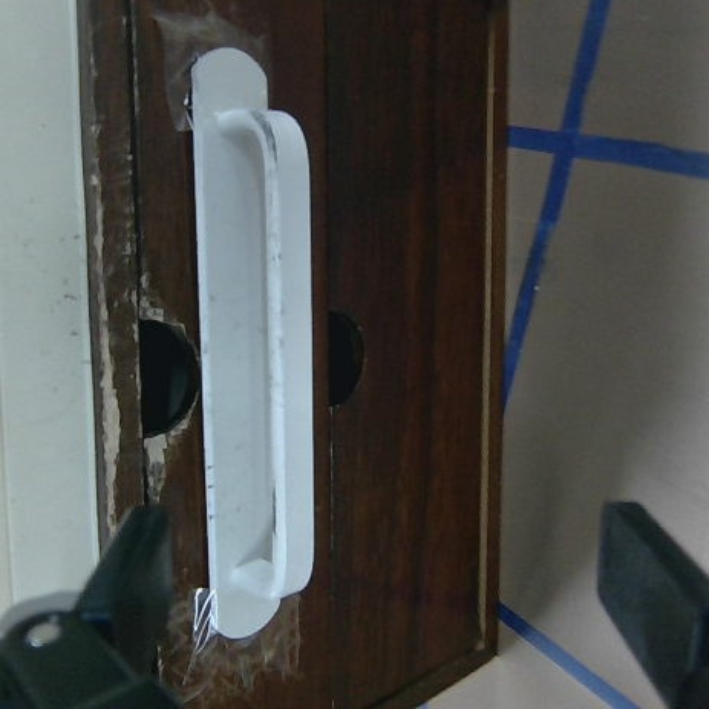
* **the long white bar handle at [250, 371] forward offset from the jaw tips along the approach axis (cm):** 9.3
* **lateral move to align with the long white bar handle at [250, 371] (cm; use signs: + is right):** -4.2
